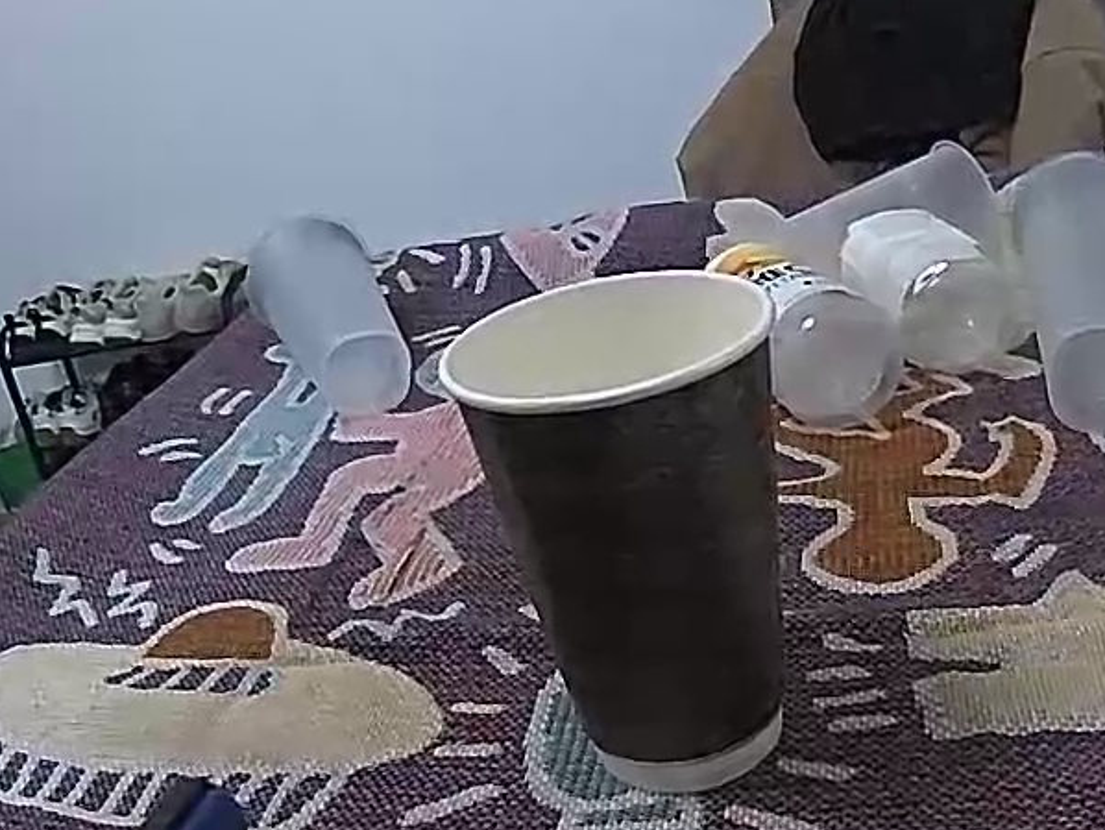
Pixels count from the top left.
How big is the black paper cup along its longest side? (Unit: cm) 15.0
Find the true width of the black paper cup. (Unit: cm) 7.0
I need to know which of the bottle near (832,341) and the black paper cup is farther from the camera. bottle
